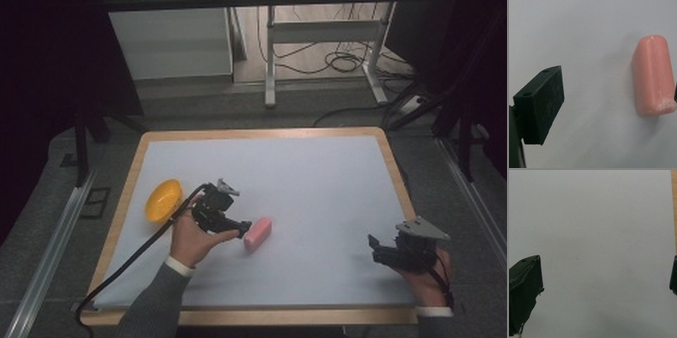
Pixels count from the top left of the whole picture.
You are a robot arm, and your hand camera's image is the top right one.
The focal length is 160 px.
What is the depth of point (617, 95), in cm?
19.1
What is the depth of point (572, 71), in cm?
19.8
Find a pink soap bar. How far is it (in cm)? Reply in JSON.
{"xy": [654, 76], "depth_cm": 14.5}
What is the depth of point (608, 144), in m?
0.176
